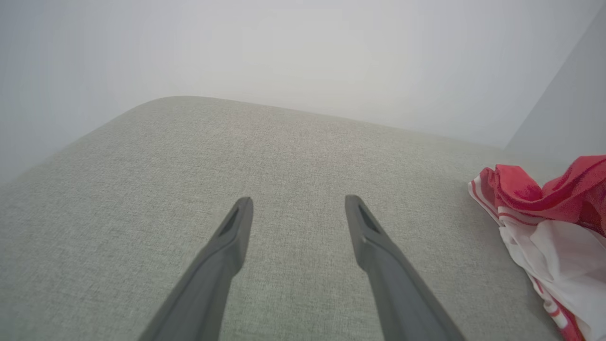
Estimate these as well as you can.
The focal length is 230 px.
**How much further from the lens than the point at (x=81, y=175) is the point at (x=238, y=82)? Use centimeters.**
39.2

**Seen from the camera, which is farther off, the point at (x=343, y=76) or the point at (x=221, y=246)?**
point at (x=343, y=76)

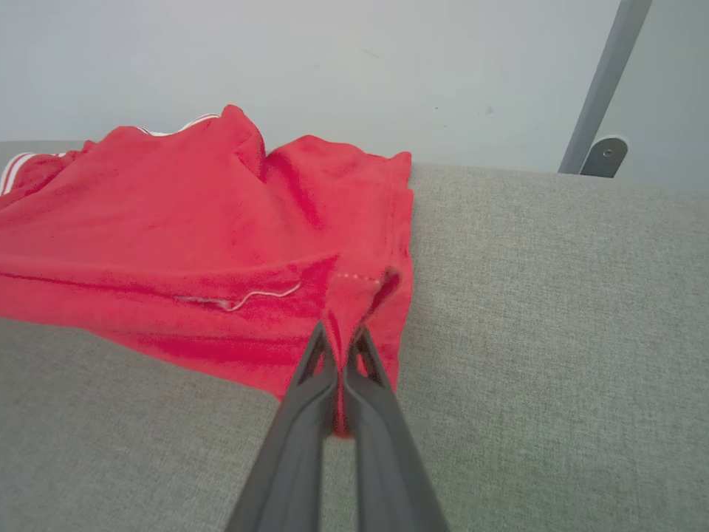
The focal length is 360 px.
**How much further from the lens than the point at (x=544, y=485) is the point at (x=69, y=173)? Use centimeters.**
16.9

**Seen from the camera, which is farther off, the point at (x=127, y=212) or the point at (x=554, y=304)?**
point at (x=127, y=212)

